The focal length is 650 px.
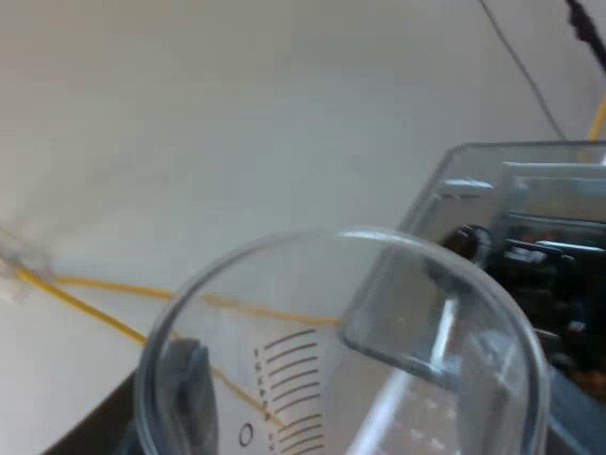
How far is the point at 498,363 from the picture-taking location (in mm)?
99

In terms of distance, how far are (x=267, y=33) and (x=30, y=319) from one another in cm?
53.1

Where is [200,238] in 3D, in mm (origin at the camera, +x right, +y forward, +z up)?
(-156, 987, -17)

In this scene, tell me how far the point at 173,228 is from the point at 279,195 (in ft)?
0.59

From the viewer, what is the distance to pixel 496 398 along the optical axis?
0.10 meters

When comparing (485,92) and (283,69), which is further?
(485,92)

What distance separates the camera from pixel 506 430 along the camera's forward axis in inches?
3.74

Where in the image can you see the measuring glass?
(340, 373)

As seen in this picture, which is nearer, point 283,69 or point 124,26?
point 124,26

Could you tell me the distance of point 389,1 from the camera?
1.12 meters

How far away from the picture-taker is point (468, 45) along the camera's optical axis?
118.8cm

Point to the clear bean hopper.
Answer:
(544, 234)

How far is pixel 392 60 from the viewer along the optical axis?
44.52 inches

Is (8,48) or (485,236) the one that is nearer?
(485,236)

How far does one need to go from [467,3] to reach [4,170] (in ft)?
2.71

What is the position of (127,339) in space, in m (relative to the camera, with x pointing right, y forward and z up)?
(-0.254, 0.946, -0.162)

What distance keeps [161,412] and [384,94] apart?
3.547ft

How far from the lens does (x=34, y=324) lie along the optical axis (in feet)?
2.95

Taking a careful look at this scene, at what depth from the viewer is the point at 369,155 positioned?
44.41 inches
